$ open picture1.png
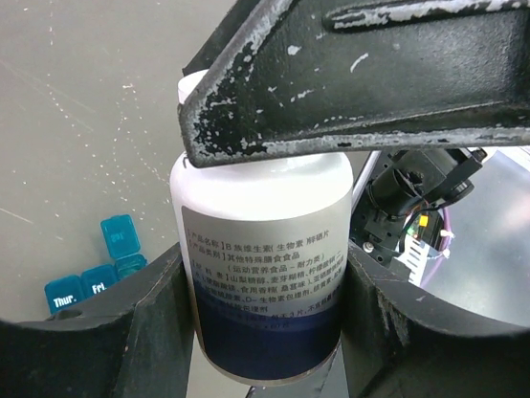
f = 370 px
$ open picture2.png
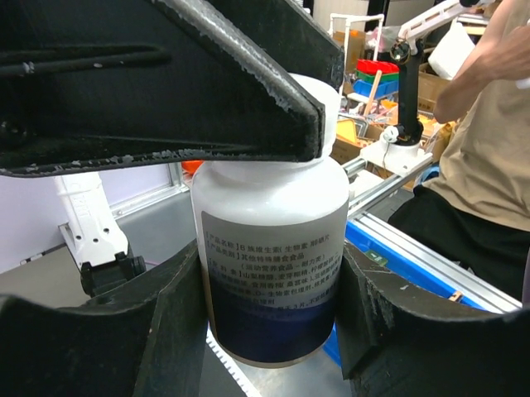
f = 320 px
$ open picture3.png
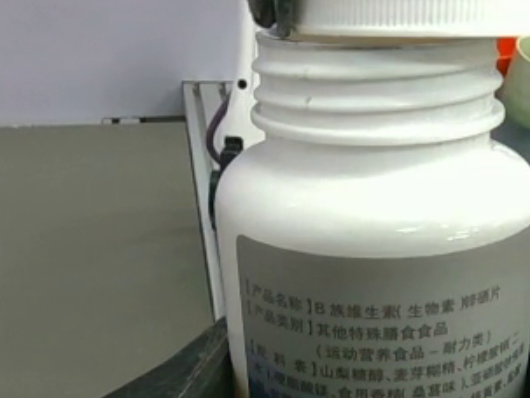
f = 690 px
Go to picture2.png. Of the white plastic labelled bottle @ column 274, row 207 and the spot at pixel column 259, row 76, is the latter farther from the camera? no
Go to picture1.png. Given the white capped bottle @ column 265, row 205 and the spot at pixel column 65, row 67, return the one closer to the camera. The white capped bottle @ column 265, row 205 is nearer the lens.
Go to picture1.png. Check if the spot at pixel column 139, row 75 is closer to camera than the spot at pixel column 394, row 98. no
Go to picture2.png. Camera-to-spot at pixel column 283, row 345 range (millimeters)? About 106 mm.
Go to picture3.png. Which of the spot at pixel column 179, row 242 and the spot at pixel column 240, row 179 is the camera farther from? Looks like the spot at pixel column 179, row 242.
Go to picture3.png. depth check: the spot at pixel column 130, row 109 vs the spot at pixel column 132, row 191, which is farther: The spot at pixel column 130, row 109 is deeper.
